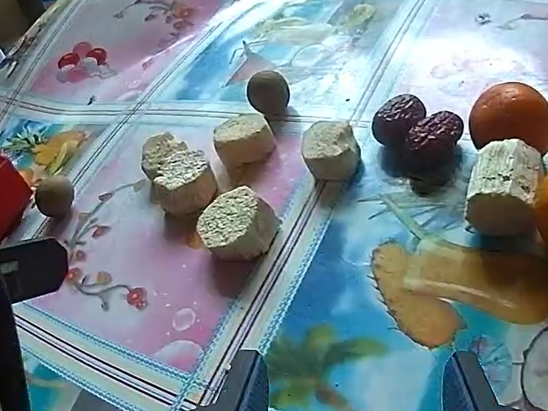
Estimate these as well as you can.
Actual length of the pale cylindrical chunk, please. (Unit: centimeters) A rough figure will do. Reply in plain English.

It measures roughly 4 cm.

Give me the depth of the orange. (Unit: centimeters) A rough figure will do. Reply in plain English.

It's about 19 cm away.

